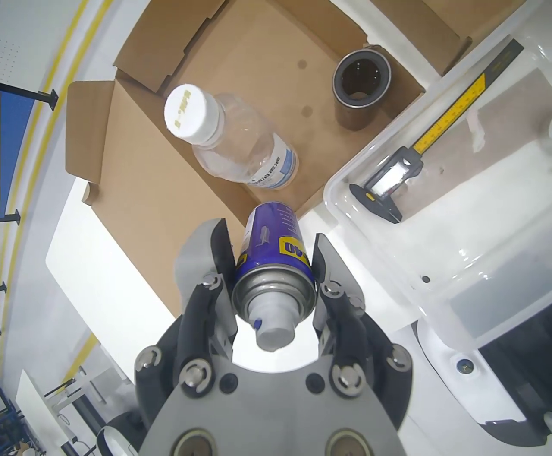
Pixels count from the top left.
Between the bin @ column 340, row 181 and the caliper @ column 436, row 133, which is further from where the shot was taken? The caliper.
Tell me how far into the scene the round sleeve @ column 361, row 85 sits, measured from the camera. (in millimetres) 201 mm.
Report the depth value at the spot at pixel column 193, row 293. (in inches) 3.6 in.
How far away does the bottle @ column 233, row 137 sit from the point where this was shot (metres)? 0.142 m.
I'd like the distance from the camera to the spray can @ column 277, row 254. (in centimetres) 10.9 cm.
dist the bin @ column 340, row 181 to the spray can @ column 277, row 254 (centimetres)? 10.5 cm.
